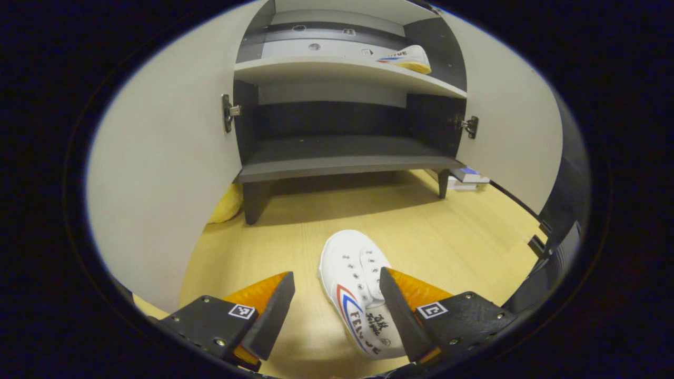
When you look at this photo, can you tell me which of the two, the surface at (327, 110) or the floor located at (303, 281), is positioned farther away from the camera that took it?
The surface at (327, 110).
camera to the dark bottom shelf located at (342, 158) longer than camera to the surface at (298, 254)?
Yes.
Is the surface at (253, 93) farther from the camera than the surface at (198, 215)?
Yes.
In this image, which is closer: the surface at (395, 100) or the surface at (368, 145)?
The surface at (368, 145).
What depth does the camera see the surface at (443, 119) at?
0.353 m.
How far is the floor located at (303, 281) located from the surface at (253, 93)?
0.472 m.
